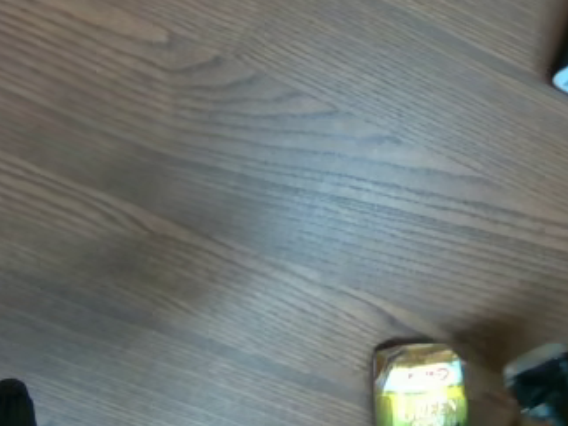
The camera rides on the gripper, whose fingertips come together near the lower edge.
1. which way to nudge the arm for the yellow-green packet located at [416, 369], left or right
My answer: right.
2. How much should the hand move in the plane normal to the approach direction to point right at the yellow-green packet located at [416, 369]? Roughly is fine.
You'd move 3 inches to the right and 8 inches down.
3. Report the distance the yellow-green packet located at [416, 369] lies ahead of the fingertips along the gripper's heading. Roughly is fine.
That'd be 10 inches.
